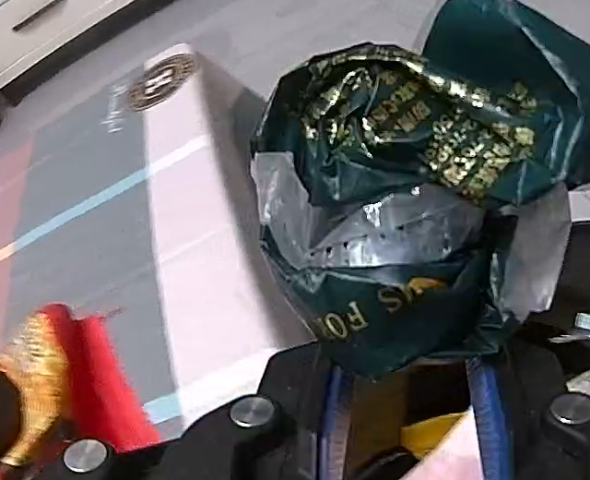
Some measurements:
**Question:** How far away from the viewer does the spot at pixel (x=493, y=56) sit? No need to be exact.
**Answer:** 9 cm from the camera.

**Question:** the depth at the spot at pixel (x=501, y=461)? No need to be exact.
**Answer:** Looks like 7 cm.

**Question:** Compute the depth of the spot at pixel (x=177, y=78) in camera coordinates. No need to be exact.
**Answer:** 52 cm or so.

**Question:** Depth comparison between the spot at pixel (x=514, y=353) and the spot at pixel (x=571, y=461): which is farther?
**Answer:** The spot at pixel (x=514, y=353) is further.

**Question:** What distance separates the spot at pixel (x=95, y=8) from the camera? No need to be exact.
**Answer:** It's about 172 cm away.

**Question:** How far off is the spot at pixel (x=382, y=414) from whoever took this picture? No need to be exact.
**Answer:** It's about 27 cm away.

